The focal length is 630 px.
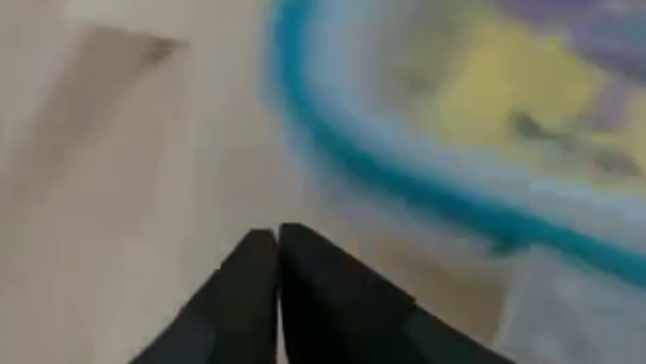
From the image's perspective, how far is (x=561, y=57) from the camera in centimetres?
19.2

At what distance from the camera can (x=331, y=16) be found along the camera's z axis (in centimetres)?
18.9

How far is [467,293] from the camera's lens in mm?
167

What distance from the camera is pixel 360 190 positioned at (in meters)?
0.171

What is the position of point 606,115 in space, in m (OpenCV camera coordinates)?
(0.076, -0.019, 0.187)

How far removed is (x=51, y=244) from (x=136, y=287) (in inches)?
1.00

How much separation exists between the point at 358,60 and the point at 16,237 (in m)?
0.106

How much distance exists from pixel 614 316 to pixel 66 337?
13.5cm

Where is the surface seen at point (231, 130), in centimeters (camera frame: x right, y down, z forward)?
(-2.6, -1.4, 17.2)

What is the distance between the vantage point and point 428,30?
0.191 meters

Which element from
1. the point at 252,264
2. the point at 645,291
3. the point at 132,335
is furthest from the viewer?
the point at 645,291

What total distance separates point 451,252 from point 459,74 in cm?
5.2

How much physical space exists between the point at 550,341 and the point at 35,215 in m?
0.133

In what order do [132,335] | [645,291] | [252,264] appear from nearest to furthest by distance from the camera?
1. [252,264]
2. [132,335]
3. [645,291]

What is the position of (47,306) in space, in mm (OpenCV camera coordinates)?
(-69, 31, 150)

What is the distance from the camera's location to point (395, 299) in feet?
0.262

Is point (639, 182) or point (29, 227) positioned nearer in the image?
point (29, 227)

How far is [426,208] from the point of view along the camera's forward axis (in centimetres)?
17.2

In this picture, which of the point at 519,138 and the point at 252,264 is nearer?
the point at 252,264

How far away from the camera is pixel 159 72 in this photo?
0.176 metres

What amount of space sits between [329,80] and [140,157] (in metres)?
0.057

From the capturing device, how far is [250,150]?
171 mm

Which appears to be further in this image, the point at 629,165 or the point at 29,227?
the point at 629,165
